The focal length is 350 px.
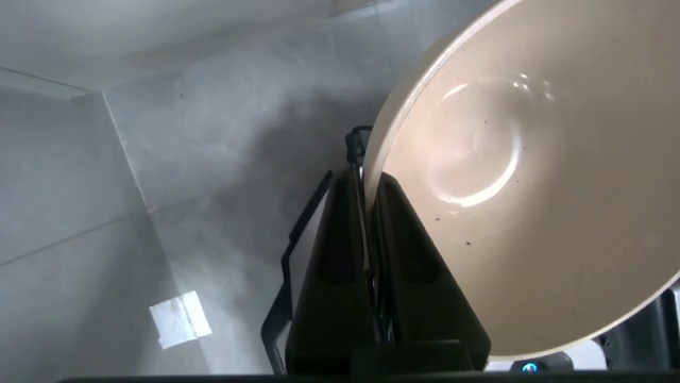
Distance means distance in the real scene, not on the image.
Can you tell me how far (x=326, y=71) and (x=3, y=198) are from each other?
20.21 inches

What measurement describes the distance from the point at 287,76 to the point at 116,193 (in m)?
0.373

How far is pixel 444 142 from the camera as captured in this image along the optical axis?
15.6 cm

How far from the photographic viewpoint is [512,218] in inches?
6.74

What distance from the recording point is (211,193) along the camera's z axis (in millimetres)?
686

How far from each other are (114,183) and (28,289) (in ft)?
0.846

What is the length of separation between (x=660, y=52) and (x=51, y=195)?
0.595 metres

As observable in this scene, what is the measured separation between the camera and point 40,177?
0.436m

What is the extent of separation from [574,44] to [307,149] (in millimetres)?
574

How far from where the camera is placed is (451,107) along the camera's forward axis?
0.151 m

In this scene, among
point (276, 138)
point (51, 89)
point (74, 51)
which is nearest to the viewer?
point (74, 51)

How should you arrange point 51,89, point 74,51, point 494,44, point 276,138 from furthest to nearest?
point 276,138 > point 51,89 > point 74,51 > point 494,44

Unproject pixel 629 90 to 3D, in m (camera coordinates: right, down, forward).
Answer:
(0.126, -0.045, 0.148)

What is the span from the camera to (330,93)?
0.675 m

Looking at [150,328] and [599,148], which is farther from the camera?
[150,328]

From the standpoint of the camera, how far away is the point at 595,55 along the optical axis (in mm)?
144

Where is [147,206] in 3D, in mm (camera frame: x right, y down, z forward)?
(-377, 22, 672)

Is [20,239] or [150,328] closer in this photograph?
[20,239]

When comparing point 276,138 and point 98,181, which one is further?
point 276,138

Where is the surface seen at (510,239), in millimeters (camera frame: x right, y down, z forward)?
(84, 22, 169)

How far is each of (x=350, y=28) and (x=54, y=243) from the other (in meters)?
0.578

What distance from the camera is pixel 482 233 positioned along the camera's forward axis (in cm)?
16.9

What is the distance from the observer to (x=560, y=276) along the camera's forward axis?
0.517 feet
